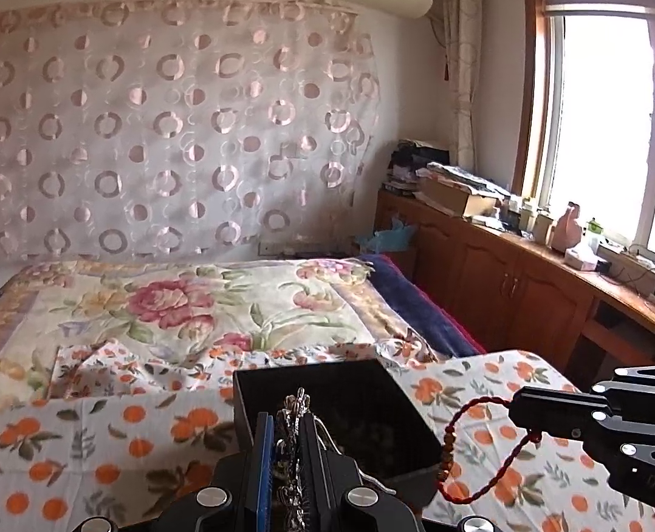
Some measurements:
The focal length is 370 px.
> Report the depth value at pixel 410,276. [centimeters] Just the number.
204.1
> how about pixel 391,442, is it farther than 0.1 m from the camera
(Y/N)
Y
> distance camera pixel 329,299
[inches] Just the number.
47.3
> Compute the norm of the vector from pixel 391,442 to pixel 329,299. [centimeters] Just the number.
93.6
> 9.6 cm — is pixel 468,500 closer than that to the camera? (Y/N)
N
